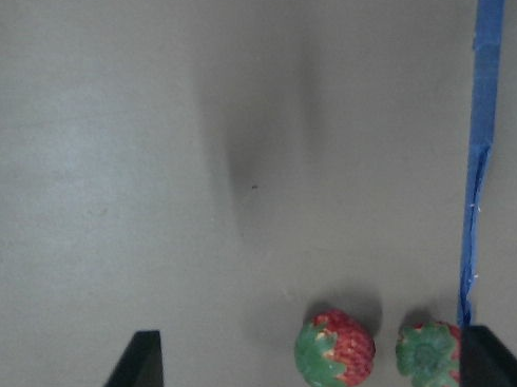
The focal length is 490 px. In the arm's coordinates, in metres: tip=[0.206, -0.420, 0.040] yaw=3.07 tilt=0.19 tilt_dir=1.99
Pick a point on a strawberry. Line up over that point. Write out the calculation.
Strawberry: at (333, 346)
Going straight down, the gripper lands at: (289, 269)
Error right in the image ≈ 0.014 m
Error up in the image ≈ -0.023 m
Image right, in the arm's axes = (cos(yaw), sin(yaw)) = (cos(3.07), sin(3.07)) = (-0.997, 0.072)
Image up, in the arm's axes = (-sin(yaw), cos(yaw)) = (-0.072, -0.997)
Move = error right * image right + error up * image up = 0.014 * (-0.997, 0.072) + (-0.023) * (-0.072, -0.997) = (-0.012, 0.024) m
Goal = tip + move = (0.206, -0.420) + (-0.012, 0.024) = (0.194, -0.396) m
Length of the move = sqrt((-0.012)^2 + 0.024^2) = 0.027 m
Lined up before the move (within 0.02 m)? 0.027 >= 0.02, so no
